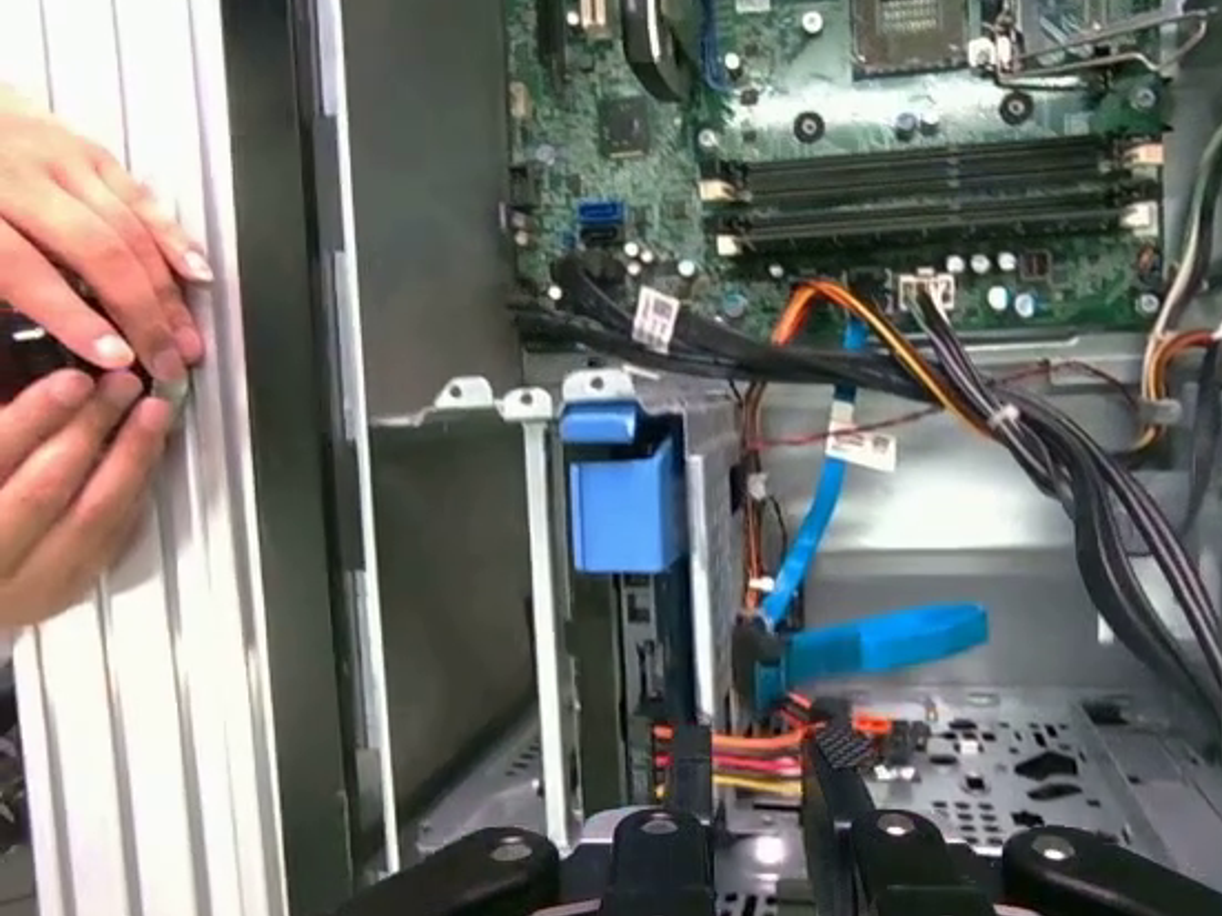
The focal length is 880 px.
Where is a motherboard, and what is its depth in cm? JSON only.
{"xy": [894, 92], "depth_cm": 32.7}
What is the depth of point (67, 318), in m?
0.348
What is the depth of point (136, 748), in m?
0.429
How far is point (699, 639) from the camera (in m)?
0.219
